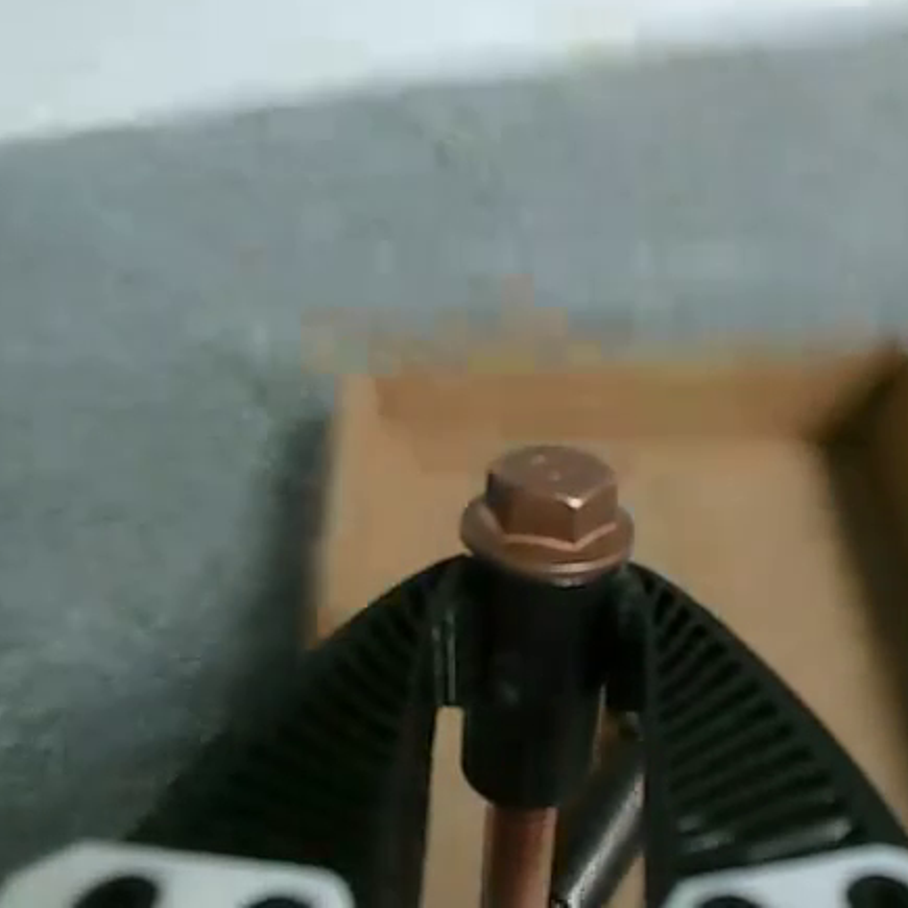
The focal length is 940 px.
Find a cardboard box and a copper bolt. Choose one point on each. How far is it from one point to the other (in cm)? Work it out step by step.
Cardboard box: pixel (802, 489), depth ≈ 26.7 cm
Copper bolt: pixel (547, 516), depth ≈ 11.2 cm
Difference in the image plane ≈ 6.6 cm
Depth difference = 26.7 - 11.2 = 15.5 cm
Distance = √(difference in the image plane² + depth difference²) = √(6.6² + 15.5²) = 16.8 cm
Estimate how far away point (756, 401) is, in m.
0.258
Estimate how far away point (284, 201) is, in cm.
35.0
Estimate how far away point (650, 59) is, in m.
0.427
